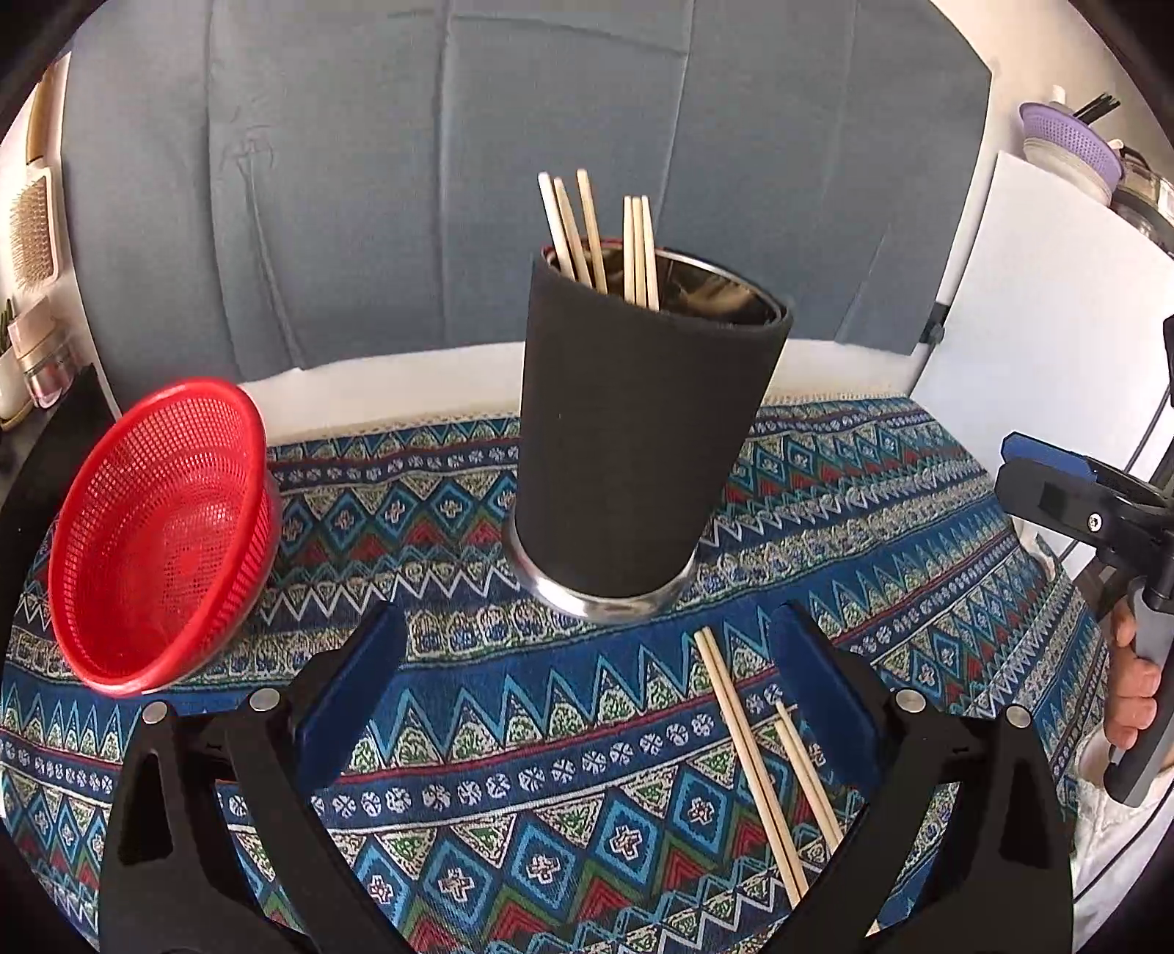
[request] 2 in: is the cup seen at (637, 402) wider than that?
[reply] Yes
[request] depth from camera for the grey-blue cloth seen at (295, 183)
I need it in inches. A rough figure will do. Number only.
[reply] 10
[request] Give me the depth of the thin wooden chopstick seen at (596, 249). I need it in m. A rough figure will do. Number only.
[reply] 0.19
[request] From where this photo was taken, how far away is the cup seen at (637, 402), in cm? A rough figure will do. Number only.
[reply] 15
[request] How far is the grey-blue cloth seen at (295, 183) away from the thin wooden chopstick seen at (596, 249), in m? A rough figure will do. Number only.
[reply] 0.27
